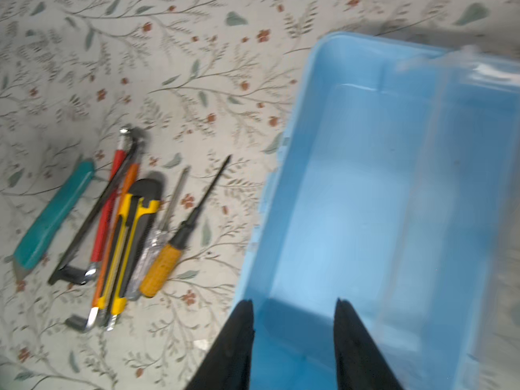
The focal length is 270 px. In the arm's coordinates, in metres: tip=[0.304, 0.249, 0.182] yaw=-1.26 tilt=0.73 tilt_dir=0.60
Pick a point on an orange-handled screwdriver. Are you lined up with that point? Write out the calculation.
Orange-handled screwdriver: at (166, 260)
Spot straight below the gripper: (335, 260)
Gap right in the image: about -0.174 m
Gap up in the image: about -0.003 m
Image right, in the arm's axes = (cos(yaw), sin(yaw)) = (cos(-1.26), sin(-1.26)) = (0.306, -0.952)
Image up, in the arm's axes = (-sin(yaw), cos(yaw)) = (0.952, 0.306)
Move = gap right * image right + gap up * image up = -0.174 * (0.306, -0.952) + (-0.003) * (0.952, 0.306) = (-0.056, 0.165) m
New position = tip + move = (0.304, 0.249) + (-0.056, 0.165) = (0.248, 0.414) m
Length of the move = sqrt((-0.056)^2 + 0.165^2) = 0.174 m
Lined up (within 0.02 m)? 0.174 >= 0.02, so no
